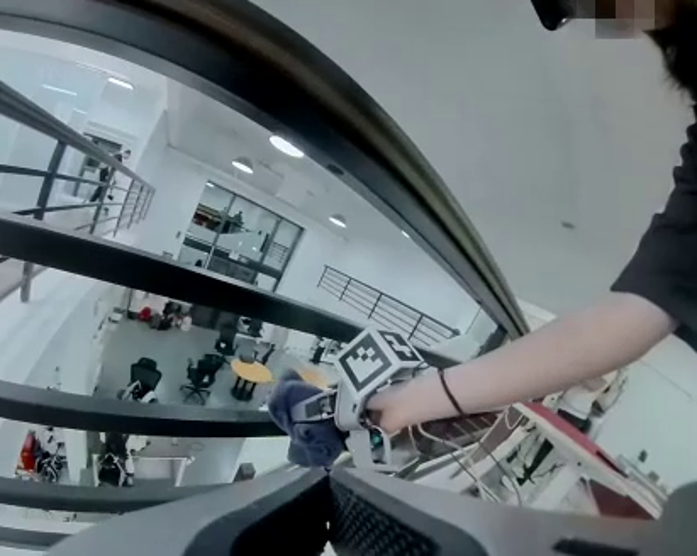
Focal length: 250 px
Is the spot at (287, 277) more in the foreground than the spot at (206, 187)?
no

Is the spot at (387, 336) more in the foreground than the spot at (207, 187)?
yes

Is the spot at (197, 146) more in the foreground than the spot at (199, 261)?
yes

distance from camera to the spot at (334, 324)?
0.34 metres

